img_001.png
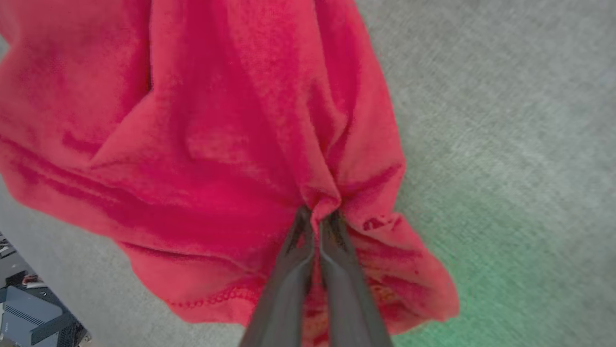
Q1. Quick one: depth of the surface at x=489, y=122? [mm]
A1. 75

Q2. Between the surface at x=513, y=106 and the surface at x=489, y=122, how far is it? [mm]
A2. 7

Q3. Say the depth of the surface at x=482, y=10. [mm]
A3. 71

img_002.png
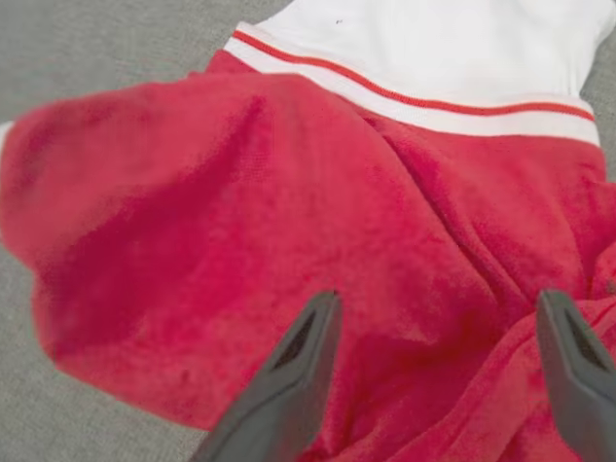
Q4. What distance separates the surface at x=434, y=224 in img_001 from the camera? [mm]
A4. 84

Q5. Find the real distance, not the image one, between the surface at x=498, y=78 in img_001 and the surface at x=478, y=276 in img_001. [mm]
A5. 60

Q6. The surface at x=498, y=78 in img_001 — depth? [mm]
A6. 73

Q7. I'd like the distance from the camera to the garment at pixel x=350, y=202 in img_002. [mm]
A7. 145

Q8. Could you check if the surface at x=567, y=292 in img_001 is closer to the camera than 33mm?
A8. no

